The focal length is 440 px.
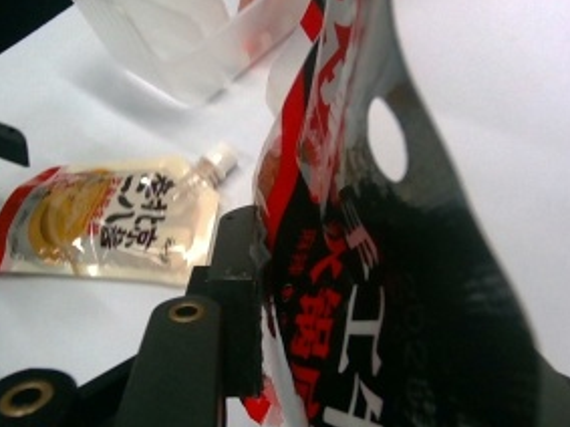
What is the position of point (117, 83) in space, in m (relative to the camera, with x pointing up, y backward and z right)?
(0.115, -0.381, -0.148)

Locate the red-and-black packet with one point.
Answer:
(361, 278)

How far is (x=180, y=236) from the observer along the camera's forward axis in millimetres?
254

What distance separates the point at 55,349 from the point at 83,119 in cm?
20.2

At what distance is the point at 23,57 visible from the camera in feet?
1.479

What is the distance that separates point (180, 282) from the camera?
242 millimetres

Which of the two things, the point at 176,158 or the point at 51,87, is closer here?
the point at 176,158

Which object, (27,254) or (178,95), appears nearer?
(27,254)

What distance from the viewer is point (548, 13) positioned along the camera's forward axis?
0.312 m

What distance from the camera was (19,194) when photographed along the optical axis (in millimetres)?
298

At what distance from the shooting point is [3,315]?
10.30 inches

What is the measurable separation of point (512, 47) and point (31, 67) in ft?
1.430

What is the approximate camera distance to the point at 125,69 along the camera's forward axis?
38.6cm

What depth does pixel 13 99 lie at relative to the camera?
406 millimetres

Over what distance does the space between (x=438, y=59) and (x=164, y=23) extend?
19.4cm

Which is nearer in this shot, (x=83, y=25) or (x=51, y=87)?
(x=51, y=87)

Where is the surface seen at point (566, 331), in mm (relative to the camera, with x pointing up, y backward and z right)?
(-50, -191, 119)

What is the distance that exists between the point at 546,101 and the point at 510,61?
0.044 meters

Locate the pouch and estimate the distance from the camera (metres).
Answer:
(105, 222), 0.262 metres
